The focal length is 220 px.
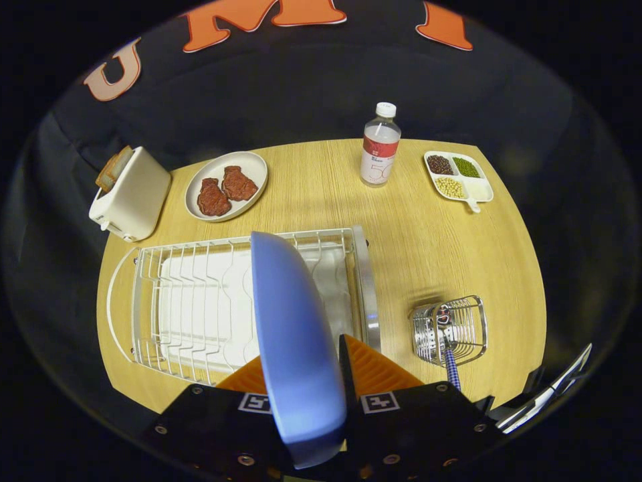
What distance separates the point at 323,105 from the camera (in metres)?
0.428

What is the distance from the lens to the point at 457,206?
1.241 feet

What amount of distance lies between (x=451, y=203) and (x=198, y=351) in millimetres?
565

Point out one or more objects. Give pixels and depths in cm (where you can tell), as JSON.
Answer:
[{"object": "clear bottle", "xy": [380, 146]}, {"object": "blue plate", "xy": [292, 335]}, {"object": "white toaster", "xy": [130, 194]}, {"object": "small wire basket", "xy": [449, 329]}, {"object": "white wire dish rack", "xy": [185, 301]}, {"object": "wooden table", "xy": [419, 234], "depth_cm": 35.9}]

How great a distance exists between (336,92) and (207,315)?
0.580 m

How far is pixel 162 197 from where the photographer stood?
0.423m

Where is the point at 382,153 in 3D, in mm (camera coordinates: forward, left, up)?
(317, -98, 161)

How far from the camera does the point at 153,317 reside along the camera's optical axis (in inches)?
12.03

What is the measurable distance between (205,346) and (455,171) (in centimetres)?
62.9

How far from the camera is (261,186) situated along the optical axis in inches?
15.39

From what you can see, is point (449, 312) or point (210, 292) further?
point (210, 292)

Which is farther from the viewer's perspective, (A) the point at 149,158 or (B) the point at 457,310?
(A) the point at 149,158

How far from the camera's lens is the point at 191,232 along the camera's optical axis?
391 mm

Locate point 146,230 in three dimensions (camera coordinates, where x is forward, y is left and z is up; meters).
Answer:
(0.368, 0.383, 0.031)

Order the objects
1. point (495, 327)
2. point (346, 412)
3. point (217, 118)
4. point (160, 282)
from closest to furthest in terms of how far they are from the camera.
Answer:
1. point (346, 412)
2. point (495, 327)
3. point (160, 282)
4. point (217, 118)

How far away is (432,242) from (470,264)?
8.8 cm

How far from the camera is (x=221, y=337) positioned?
0.293m

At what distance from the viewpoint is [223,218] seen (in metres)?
0.374
